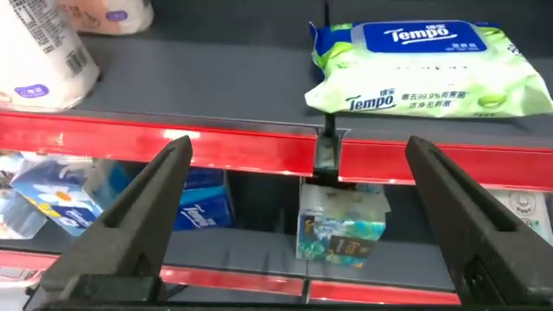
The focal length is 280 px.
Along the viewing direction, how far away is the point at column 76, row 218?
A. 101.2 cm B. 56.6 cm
B. 56.6 cm
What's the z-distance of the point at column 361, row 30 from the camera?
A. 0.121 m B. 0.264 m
B. 0.264 m
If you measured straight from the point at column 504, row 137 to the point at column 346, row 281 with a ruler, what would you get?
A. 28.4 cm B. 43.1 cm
B. 43.1 cm
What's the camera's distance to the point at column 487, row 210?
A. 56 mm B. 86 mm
B. 86 mm
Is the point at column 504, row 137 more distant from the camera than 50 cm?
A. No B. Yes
A. No
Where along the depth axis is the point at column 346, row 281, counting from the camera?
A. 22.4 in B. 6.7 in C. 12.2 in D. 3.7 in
A. 22.4 in
